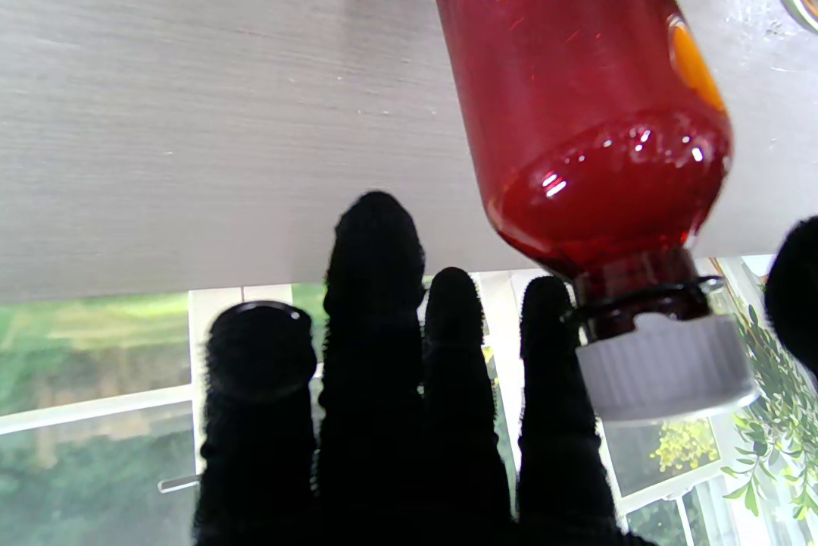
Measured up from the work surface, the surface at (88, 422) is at ten centimetres.
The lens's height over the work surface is thirteen centimetres.
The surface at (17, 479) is thirteen centimetres above the work surface.
